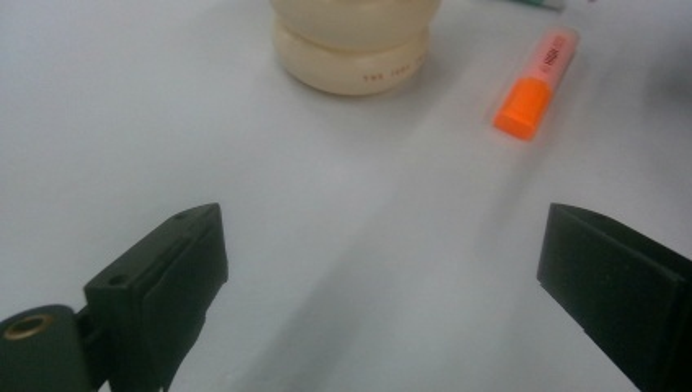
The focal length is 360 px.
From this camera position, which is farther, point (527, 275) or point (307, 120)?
point (307, 120)

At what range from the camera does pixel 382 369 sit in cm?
14.4

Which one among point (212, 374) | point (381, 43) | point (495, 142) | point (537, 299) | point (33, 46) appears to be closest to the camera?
point (212, 374)

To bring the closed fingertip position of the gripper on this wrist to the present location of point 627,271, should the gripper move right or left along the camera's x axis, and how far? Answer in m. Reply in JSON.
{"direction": "right", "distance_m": 0.044}

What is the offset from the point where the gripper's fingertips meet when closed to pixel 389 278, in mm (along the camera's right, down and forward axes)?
(10, 31, 51)

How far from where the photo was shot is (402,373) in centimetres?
14.3

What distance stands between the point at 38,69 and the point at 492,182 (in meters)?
0.287

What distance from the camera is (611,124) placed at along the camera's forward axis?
22.8 centimetres

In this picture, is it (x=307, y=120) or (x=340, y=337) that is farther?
(x=307, y=120)

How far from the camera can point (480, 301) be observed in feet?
0.529

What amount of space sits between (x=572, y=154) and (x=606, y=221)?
158 mm

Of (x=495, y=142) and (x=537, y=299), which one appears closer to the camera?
(x=537, y=299)

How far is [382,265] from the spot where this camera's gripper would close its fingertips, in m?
0.060

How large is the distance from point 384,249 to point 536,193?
0.094m

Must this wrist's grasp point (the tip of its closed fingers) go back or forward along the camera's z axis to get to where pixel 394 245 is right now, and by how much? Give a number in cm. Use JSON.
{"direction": "forward", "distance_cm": 6.0}

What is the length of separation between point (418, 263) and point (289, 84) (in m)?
0.141

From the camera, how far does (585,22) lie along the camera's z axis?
0.293 m

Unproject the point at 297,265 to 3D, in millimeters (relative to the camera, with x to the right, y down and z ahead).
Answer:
(-23, 32, 165)

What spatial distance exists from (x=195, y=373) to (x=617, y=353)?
0.455ft

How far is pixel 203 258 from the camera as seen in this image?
0.257ft

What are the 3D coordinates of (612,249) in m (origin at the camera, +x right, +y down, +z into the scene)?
(0.054, 0.011, 0.071)

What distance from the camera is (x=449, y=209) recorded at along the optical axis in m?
0.186

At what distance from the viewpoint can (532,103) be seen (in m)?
0.214

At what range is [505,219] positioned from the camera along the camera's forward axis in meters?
0.185

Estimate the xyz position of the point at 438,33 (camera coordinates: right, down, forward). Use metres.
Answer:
(0.070, -0.125, 0.270)

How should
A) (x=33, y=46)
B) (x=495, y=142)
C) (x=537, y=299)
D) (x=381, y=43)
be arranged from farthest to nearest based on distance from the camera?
(x=33, y=46), (x=495, y=142), (x=381, y=43), (x=537, y=299)

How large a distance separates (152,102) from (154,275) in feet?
0.615
